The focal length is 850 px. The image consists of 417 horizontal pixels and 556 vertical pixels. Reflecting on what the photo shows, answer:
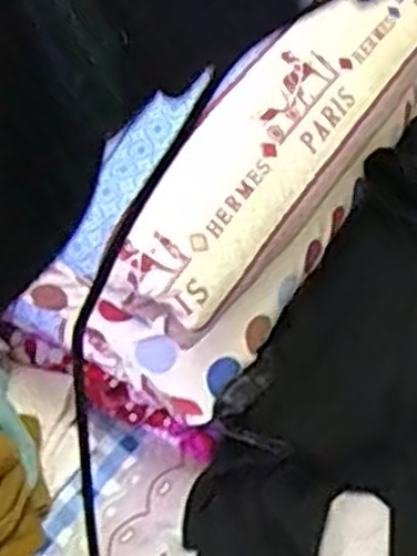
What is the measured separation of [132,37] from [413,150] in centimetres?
99.6

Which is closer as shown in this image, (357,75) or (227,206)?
(227,206)

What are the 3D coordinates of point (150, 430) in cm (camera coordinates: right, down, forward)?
(-6.5, 17.0, 101.7)

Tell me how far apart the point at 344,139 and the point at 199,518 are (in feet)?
1.423

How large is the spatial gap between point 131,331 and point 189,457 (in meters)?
0.158

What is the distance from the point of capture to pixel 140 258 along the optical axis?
812 mm

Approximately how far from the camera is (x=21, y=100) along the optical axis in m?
0.193

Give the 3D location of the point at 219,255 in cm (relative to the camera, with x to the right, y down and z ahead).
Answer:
(1.1, -2.3, 83.4)

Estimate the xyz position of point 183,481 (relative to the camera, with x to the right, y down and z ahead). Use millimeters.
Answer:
(-25, 215, 965)

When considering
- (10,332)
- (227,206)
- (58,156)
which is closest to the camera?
(58,156)

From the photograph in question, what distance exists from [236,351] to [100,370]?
17.4 cm

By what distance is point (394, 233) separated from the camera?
1009 mm

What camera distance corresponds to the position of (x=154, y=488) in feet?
3.196

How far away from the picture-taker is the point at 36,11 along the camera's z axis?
0.186 metres

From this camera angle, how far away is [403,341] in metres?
0.968

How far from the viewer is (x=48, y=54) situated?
0.191m

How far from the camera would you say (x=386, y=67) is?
3.302ft

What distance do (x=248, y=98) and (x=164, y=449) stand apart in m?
0.406

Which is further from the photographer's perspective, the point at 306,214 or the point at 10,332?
the point at 10,332

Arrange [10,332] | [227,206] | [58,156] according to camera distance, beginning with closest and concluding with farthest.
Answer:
1. [58,156]
2. [227,206]
3. [10,332]

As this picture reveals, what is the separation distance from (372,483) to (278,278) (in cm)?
23.4

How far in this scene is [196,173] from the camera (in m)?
0.837
